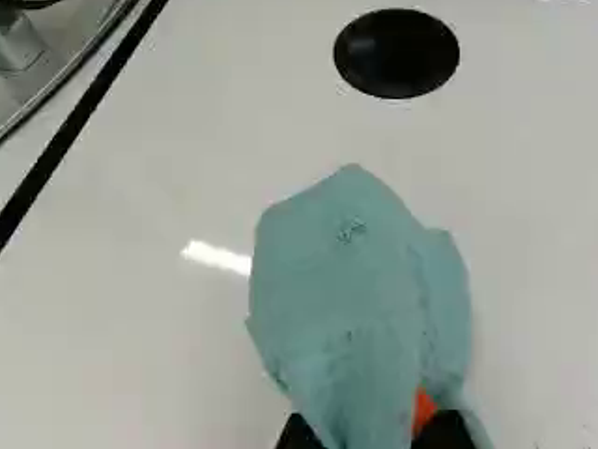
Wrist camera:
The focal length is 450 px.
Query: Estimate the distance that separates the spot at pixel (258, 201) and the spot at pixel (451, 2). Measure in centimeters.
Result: 21.0
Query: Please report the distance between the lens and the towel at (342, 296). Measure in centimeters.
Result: 13.5
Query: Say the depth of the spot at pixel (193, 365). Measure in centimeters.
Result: 22.3
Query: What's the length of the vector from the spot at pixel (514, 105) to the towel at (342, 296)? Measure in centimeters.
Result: 21.9
